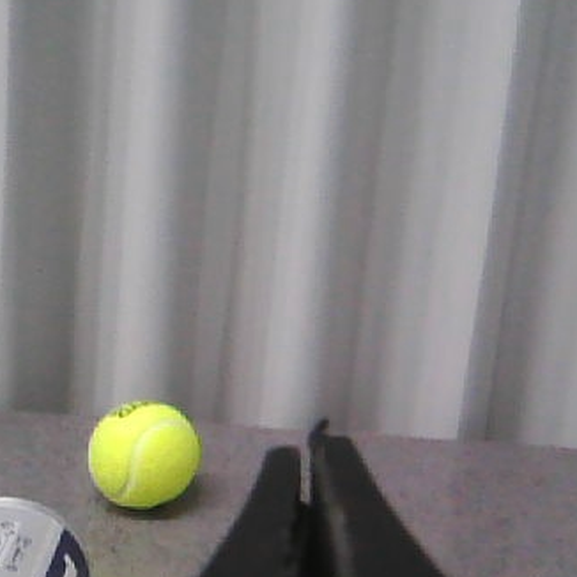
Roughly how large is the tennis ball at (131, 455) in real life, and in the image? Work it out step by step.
True span ≈ 6.9 cm
Opposite edges: (89, 455), (200, 455)
Span in the image = 200 − 89 = 111 px
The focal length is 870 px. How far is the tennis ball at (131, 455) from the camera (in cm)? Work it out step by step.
Distance = focal length × true span / span in the image = 870 × 6.9 / 111 = 54.1 cm
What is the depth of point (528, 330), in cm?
73.3
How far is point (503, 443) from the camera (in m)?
0.726
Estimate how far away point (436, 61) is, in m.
0.687
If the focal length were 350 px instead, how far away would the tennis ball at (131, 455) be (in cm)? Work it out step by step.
Distance = focal length × true span / span in the image = 350 × 6.9 / 111 = 21.8 cm
